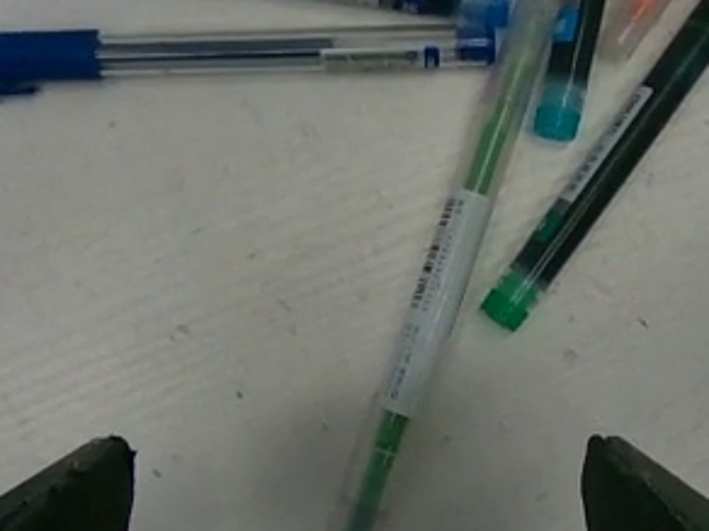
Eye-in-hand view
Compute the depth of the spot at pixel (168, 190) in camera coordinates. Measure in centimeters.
About 20.7 cm
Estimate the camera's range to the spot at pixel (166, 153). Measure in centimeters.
About 20.8 cm
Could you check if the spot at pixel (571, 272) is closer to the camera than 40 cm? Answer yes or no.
Yes
